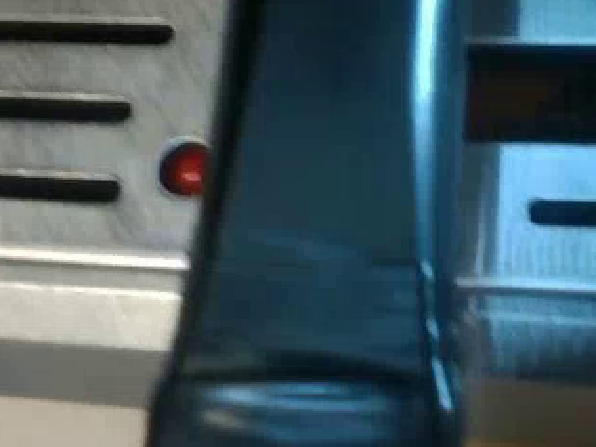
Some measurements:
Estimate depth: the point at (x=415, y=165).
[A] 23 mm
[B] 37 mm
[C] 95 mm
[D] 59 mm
[C] 95 mm
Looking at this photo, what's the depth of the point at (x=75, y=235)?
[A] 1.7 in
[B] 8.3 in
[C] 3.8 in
[B] 8.3 in
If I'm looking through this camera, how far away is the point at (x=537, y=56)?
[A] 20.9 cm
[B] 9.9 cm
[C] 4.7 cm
[A] 20.9 cm
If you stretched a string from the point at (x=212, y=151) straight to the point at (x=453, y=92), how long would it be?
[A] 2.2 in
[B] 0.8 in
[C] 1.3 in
[B] 0.8 in
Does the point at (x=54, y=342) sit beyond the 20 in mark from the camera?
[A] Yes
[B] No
[B] No
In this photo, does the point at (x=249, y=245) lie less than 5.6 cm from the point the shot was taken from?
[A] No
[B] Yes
[A] No
